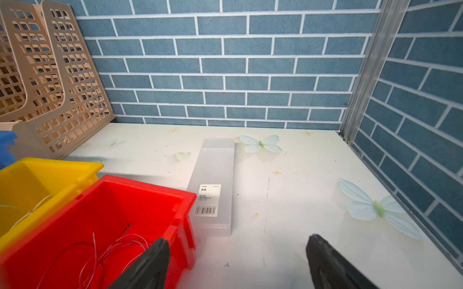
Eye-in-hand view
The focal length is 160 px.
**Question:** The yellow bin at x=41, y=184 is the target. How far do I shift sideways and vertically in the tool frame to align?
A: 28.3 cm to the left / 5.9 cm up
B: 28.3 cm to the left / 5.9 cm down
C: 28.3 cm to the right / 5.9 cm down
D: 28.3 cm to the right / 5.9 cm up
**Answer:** B: 28.3 cm to the left / 5.9 cm down

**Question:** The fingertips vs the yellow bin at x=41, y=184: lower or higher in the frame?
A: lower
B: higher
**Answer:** A: lower

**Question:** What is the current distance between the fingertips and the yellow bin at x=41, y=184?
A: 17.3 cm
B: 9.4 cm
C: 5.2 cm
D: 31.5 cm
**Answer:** D: 31.5 cm

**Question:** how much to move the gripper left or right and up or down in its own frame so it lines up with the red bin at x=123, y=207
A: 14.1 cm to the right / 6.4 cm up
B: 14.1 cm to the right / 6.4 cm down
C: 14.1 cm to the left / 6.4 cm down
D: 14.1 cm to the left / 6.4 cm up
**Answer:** C: 14.1 cm to the left / 6.4 cm down

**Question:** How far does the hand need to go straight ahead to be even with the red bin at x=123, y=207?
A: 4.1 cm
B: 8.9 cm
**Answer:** B: 8.9 cm

